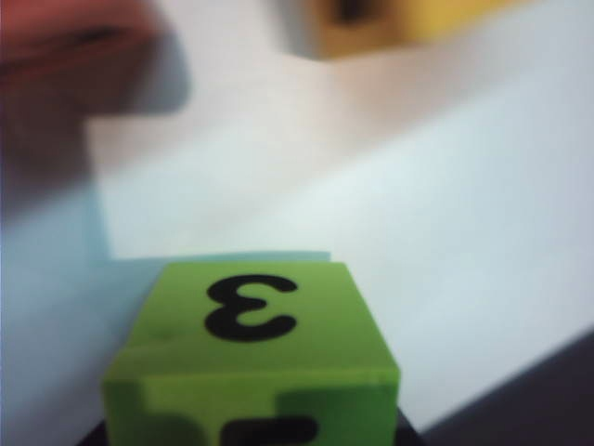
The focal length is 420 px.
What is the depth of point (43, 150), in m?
0.099
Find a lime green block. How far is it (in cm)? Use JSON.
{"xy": [246, 353], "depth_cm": 7.6}
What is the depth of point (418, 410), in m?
0.157
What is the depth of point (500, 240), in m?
0.142
